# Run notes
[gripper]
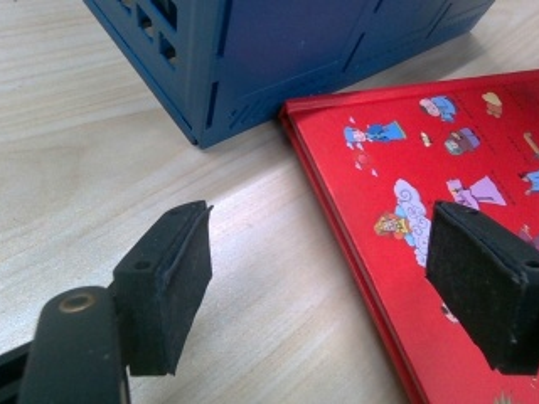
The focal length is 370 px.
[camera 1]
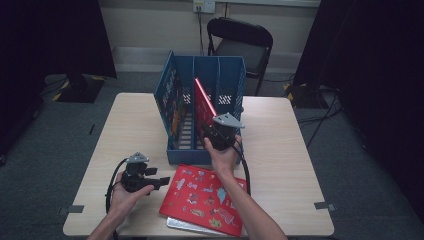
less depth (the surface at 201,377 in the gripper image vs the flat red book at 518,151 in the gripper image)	the surface at 201,377 in the gripper image
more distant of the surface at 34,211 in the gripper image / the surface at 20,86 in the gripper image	the surface at 20,86 in the gripper image
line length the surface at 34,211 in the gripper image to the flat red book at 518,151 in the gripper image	22 cm
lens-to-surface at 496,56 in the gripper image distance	28 cm
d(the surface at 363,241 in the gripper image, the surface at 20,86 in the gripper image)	16 cm
